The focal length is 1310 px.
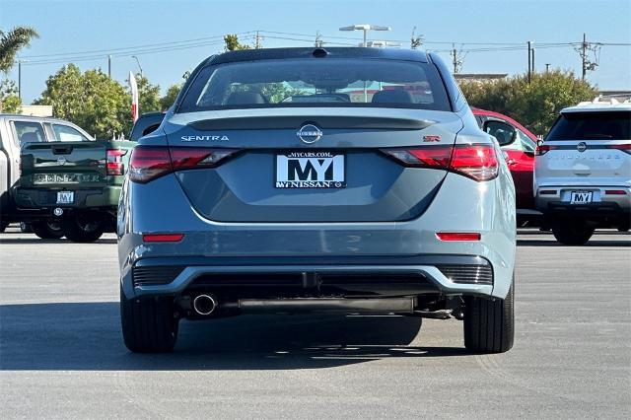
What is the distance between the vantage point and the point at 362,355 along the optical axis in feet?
24.0

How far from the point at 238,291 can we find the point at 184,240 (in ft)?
1.37

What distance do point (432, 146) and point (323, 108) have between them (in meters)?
0.59

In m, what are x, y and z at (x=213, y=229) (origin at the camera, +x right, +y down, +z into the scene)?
(-0.50, 0.09, 6.45)

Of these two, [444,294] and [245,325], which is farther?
[245,325]

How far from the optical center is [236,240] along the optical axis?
6422 millimetres

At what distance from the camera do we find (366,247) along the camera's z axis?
638cm

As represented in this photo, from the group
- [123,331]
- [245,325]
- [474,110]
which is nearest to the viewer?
[123,331]

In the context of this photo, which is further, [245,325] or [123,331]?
[245,325]

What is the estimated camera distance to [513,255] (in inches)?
269

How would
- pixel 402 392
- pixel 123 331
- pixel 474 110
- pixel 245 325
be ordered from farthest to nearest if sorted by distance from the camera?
1. pixel 474 110
2. pixel 245 325
3. pixel 123 331
4. pixel 402 392

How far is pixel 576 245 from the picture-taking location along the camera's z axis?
18.4 metres

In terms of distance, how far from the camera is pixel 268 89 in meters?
7.23

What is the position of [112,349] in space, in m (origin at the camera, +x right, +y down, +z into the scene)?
(-1.16, 0.80, 7.55)

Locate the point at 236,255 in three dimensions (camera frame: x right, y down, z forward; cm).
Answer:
(-39, 22, 643)

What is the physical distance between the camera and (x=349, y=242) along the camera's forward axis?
638cm

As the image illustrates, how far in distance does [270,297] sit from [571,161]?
1132 centimetres

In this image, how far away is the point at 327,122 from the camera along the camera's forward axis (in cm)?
651

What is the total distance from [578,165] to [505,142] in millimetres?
9086

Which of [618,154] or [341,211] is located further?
[618,154]

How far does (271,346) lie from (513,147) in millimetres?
11627

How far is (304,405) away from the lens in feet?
19.0

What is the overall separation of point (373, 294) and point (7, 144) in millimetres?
13772
